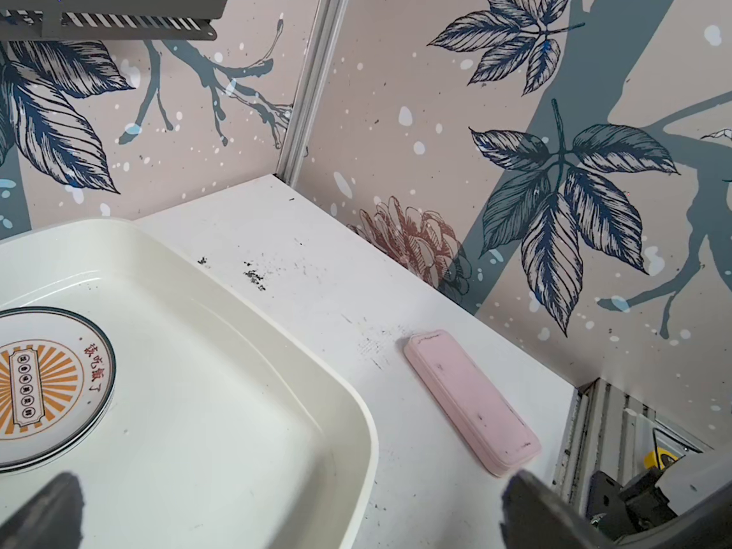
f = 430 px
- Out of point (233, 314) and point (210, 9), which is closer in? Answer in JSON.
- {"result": "point (210, 9)"}
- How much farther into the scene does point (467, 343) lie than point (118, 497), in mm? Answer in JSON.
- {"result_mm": 390}
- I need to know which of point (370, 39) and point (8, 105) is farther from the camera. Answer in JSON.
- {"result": "point (370, 39)"}
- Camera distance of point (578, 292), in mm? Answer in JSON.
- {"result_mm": 807}
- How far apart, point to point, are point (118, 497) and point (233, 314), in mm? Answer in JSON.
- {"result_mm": 215}
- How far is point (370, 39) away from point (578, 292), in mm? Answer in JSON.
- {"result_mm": 558}
